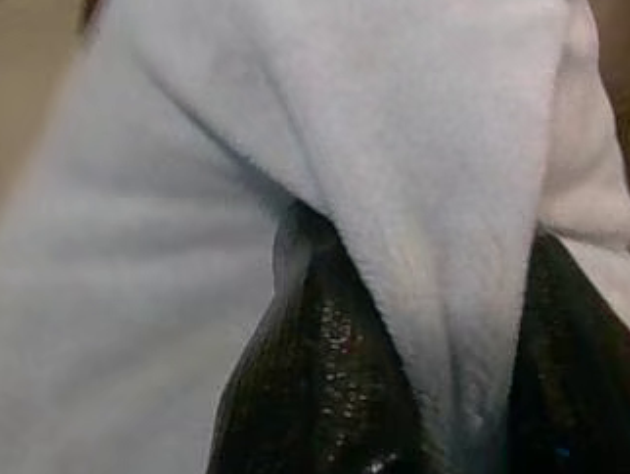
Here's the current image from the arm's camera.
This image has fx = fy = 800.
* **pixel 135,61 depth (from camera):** 5 inches
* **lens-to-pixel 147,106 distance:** 5 inches
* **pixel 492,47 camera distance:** 3 inches
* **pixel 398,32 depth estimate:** 3 inches
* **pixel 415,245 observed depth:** 3 inches
